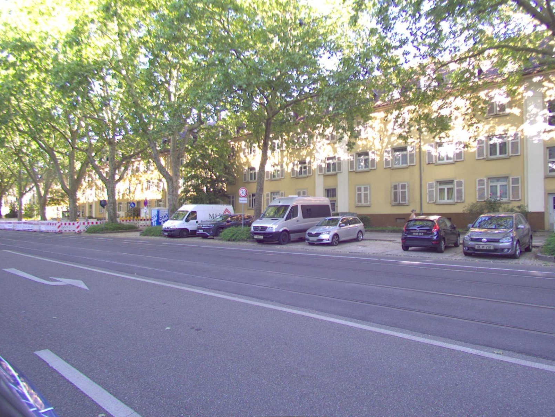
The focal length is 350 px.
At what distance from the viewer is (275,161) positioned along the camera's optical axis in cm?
3660

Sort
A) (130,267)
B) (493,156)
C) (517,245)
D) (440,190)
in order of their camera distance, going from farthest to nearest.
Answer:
1. (440,190)
2. (493,156)
3. (517,245)
4. (130,267)

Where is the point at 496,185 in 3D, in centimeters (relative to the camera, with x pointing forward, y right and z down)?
(2345, 1529, -155)

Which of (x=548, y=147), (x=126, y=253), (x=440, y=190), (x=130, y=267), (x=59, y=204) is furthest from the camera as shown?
(x=59, y=204)

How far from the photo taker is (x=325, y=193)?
32486 mm

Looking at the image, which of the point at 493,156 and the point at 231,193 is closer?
the point at 493,156

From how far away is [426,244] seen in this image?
13667mm

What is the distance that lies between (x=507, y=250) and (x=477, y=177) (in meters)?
14.6

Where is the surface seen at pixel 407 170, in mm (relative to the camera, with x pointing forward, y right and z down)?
(27376, 10439, -2933)

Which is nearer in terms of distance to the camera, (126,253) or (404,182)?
(126,253)

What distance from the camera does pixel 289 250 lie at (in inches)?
621

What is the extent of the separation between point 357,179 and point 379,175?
2073 millimetres

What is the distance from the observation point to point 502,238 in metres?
11.5

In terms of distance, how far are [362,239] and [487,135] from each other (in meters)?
12.8

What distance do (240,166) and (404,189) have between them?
19.6m

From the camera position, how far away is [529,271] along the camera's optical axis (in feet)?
26.8

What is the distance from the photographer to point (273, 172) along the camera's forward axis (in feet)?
122

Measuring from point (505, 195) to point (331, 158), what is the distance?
14.4 m

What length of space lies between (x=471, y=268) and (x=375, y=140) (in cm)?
2159

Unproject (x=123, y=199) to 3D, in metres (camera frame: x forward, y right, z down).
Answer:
(57.77, -25.07, -1.44)

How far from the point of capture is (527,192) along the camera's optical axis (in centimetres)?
2204

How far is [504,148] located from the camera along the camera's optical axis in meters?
23.3
